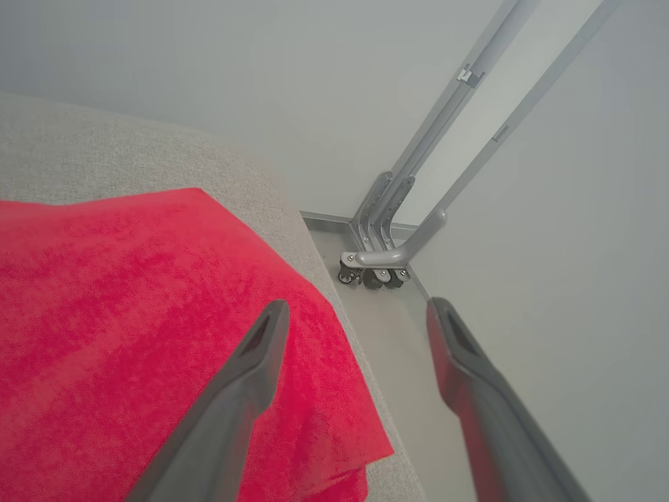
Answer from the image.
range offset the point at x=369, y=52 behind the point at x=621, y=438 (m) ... 0.179
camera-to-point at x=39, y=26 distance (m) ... 0.462
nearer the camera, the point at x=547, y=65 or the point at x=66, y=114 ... point at x=66, y=114
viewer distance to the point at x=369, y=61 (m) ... 0.616
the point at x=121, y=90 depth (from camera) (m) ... 0.547
